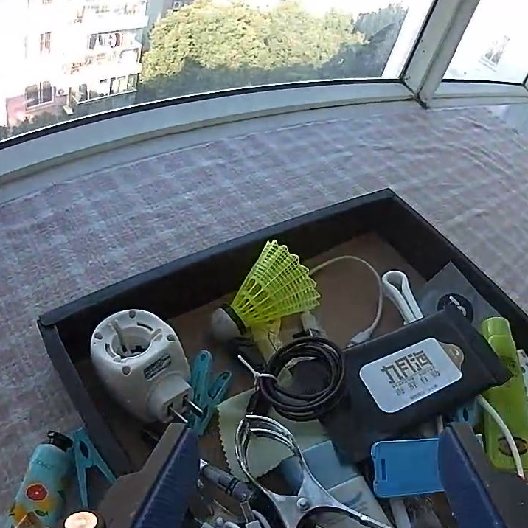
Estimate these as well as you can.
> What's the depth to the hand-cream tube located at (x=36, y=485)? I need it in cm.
approximately 21.1 cm
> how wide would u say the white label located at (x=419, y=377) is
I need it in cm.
approximately 4.0 cm
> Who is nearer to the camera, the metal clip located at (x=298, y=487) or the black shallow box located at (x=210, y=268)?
the metal clip
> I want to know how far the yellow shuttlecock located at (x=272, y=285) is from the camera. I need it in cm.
approximately 32.5 cm
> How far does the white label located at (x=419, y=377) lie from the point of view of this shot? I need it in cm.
approximately 30.9 cm
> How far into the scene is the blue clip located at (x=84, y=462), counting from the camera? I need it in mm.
approximately 237 mm
